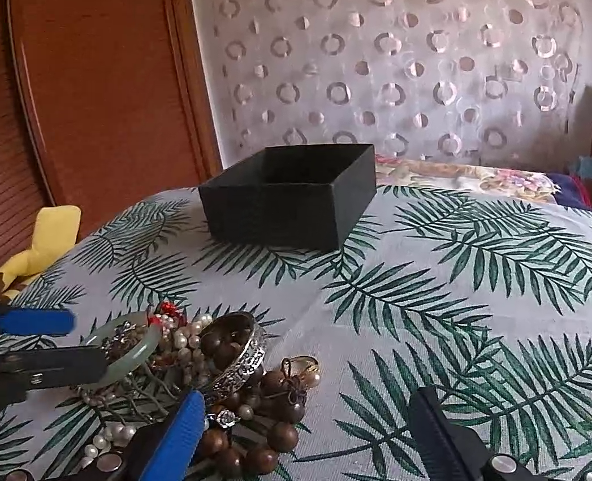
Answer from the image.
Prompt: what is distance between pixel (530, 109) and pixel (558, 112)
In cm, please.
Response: Approx. 18.4 cm.

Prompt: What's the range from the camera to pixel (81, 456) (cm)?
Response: Approx. 13.5 cm.

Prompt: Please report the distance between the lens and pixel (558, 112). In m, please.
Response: Approx. 1.520 m.

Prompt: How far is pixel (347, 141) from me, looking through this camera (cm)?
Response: Approx. 216.1 cm.

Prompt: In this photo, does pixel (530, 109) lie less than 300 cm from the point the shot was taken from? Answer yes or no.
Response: Yes.

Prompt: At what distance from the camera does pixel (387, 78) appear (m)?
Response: Approx. 1.878 m.

